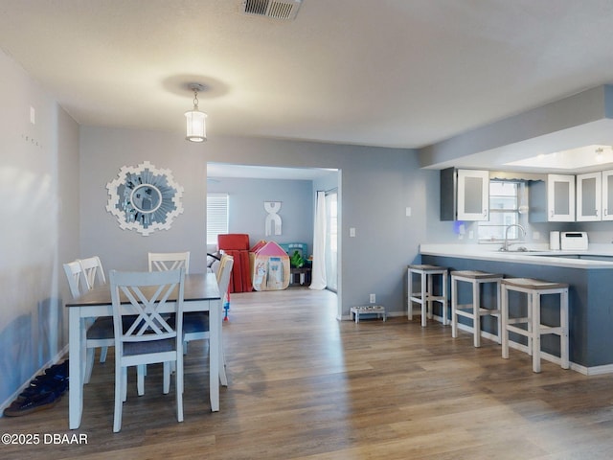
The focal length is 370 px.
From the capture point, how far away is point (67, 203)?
11.8 ft

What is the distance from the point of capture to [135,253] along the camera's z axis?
13.6 ft

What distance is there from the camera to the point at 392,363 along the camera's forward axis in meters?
3.24

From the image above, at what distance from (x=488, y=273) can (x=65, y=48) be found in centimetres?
413

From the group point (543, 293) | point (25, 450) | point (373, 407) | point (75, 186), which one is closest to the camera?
point (25, 450)

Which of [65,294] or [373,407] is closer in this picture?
[373,407]

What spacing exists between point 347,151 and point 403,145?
756 millimetres

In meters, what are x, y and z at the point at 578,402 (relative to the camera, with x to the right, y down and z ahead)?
(1.83, 1.16, 2.51)

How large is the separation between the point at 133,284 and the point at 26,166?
1411 millimetres

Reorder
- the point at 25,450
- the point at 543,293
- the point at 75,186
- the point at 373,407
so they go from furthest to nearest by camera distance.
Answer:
the point at 75,186 → the point at 543,293 → the point at 373,407 → the point at 25,450

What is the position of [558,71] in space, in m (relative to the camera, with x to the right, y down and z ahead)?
(1.74, -1.09, 2.57)

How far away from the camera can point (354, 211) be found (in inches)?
193

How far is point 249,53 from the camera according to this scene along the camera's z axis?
2.37 metres

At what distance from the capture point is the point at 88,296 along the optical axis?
2424 millimetres

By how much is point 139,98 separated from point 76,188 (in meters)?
1.37

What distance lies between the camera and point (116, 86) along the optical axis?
2.92m

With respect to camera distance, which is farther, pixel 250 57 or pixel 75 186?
pixel 75 186

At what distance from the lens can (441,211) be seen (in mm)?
5230

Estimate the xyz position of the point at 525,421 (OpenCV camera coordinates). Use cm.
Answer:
(133, 116, 226)

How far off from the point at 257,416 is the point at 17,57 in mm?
2794

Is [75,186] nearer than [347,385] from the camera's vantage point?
No

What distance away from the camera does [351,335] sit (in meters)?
4.11

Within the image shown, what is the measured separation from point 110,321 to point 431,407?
7.42 ft
